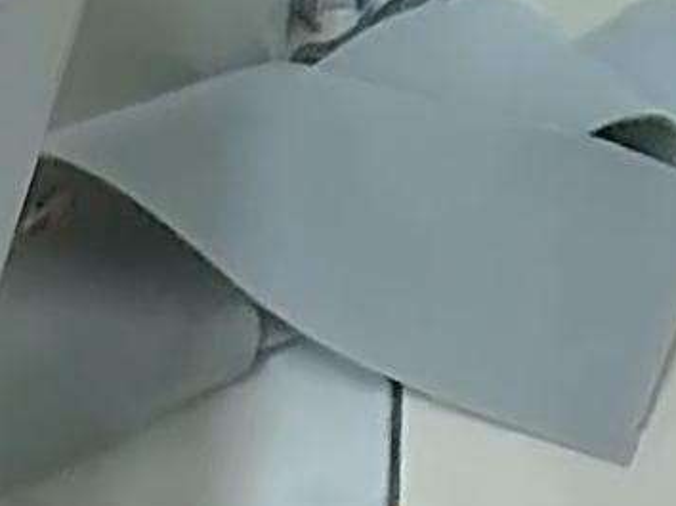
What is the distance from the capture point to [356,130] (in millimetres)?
382

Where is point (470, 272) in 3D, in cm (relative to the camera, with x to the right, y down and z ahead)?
(3.5, 0.5, 37.1)

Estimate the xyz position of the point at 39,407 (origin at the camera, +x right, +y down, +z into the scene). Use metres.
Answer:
(-0.072, 0.037, 0.344)

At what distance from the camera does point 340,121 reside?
1.259 feet

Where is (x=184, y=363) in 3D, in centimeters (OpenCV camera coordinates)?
(-3.8, 2.8, 35.6)

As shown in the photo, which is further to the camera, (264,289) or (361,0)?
(361,0)

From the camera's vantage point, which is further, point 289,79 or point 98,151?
point 289,79

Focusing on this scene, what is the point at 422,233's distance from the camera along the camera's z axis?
374mm

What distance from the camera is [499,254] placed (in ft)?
1.212

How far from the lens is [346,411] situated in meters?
0.354

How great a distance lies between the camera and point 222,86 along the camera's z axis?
38.9 centimetres

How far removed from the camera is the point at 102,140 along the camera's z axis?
1.148 ft

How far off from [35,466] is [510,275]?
0.129 metres

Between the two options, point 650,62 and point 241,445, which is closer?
point 241,445

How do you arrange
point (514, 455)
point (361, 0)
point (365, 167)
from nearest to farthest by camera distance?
point (514, 455)
point (365, 167)
point (361, 0)

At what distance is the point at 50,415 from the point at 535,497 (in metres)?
0.119

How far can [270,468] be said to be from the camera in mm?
351

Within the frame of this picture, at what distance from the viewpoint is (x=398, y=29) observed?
1.304ft

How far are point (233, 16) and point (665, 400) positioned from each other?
162 millimetres

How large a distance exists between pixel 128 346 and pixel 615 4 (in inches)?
7.47

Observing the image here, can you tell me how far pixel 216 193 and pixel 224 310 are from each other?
0.104ft

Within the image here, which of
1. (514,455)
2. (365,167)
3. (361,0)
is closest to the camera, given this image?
(514,455)

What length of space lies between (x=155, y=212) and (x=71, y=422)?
0.181ft
